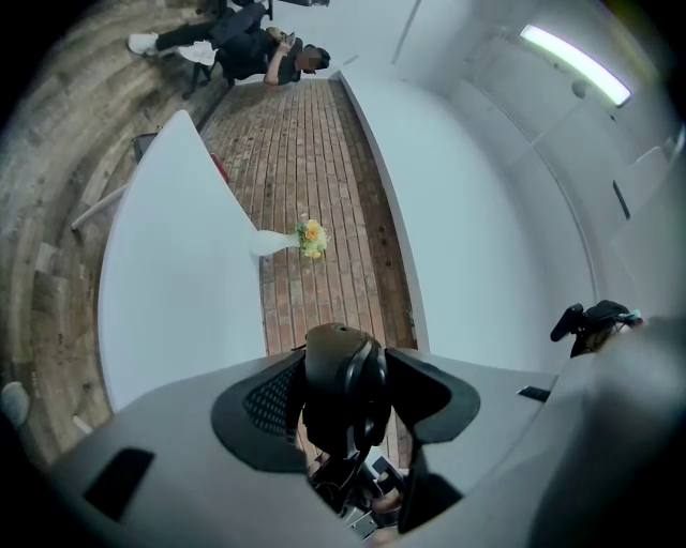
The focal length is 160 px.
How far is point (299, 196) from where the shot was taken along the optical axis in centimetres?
79.7

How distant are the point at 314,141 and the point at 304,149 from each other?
111 mm

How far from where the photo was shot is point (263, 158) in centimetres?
81.6

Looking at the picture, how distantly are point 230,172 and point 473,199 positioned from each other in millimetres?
1551

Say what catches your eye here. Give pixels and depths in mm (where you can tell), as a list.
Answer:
- handset [343, 380]: 81 mm
- table [172, 288]

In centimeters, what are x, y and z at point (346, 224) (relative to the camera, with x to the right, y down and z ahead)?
(0.9, -24.9, 81.0)

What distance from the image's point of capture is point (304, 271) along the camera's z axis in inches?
28.07

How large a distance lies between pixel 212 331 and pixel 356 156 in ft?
3.87

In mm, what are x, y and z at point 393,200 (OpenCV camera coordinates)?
(250, -369, 768)

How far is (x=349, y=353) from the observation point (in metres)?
0.09

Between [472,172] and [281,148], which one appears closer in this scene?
[281,148]

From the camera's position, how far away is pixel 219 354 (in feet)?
0.95

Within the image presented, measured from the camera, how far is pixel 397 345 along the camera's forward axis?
2.336 ft

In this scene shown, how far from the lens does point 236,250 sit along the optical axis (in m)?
0.46

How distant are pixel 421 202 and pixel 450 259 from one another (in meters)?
0.33

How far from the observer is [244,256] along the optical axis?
52.4 cm

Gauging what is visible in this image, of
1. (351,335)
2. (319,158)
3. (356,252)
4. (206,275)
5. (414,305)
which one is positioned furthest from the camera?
(319,158)

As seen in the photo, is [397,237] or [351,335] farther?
[397,237]
